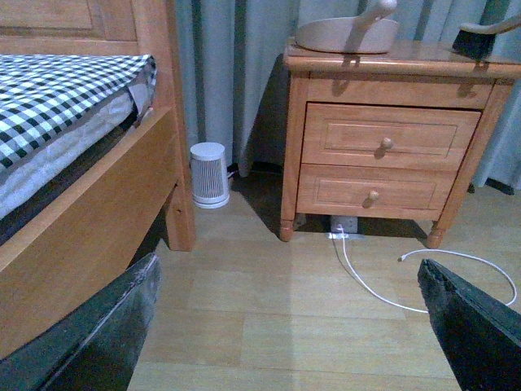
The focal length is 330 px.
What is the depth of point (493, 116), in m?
0.71
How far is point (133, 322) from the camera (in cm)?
8.4
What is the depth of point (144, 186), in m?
0.54
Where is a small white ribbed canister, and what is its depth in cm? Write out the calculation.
Pixel: (210, 191)
Edge pixels: (207, 142), (211, 208)
Apparent size = sqrt((211 - 207)^2 + (208 - 142)^2) = 66 px
Actual size: about 22.1 cm
Distance from the camera = focal length * actual size / apparent size = 330 * 22.1 / 66 = 110.5 cm
